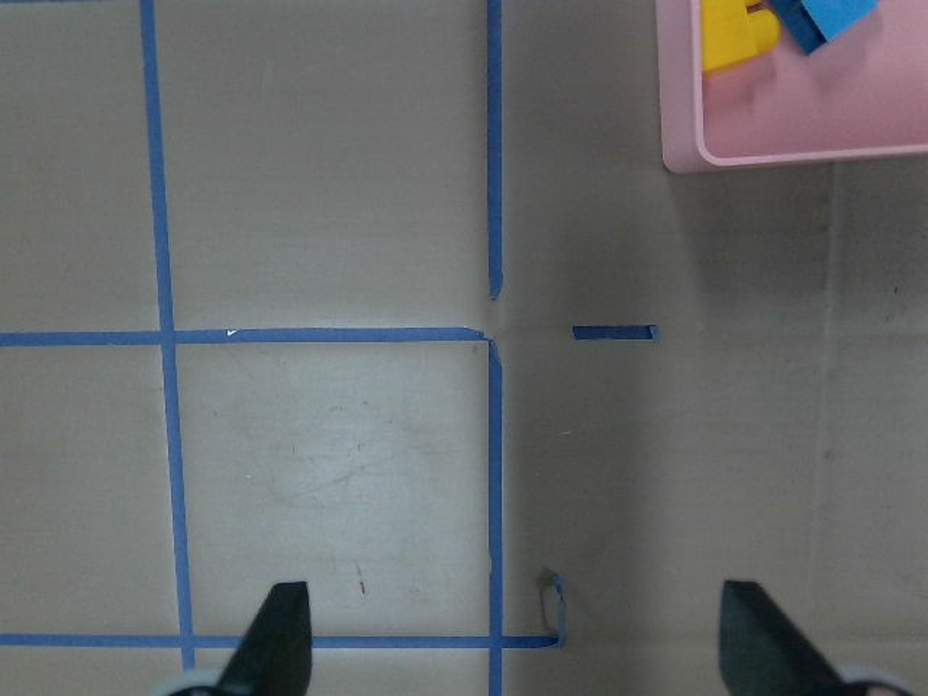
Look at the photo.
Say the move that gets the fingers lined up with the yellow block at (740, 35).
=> Go 0.16 meters right and 0.23 meters up.
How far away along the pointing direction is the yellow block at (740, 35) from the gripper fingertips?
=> About 0.30 meters along the axis.
